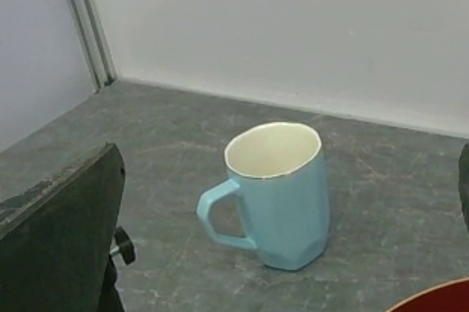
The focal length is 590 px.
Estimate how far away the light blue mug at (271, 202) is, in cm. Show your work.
True size ≈ 11.4 cm
Endpoints: (250, 249), (307, 127)
Apparent size = √((307 − 250)² + (249 − 127)²) = 135 px
Distance from the camera = focal length × true size ÷ apparent size = 590 × 11.4 ÷ 135 = 49.8 cm
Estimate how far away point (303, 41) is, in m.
0.769
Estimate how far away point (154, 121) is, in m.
0.805
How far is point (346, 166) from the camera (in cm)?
64.8
